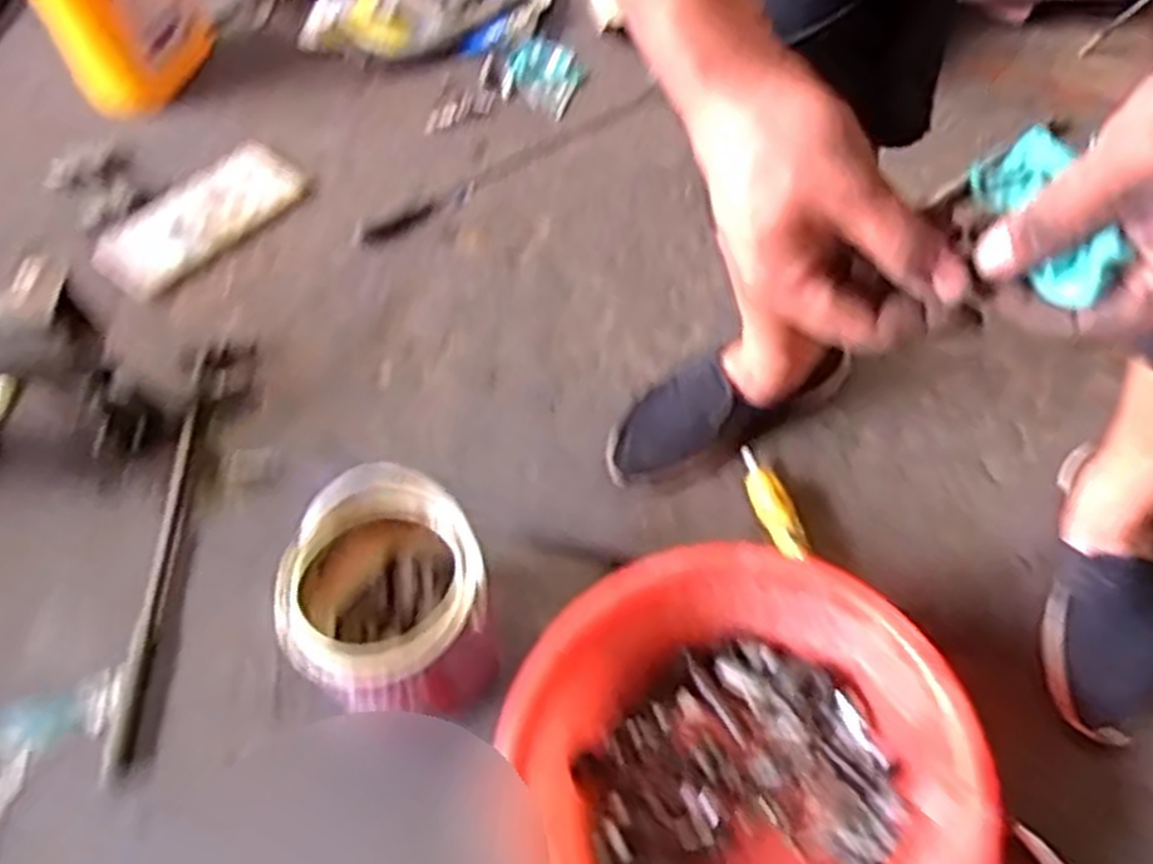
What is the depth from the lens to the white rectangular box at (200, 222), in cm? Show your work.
Edges: (107, 279), (289, 161)
Actual span across the line of sight ~ 28.4 cm
Span in the image = sqrt((289 - 107)**2 + (279 - 161)**2) = 217 px
Focal length ~ 950 px
Distance = focal length * actual span / span in the image = 950 * 28.4 / 217 = 124.3 cm
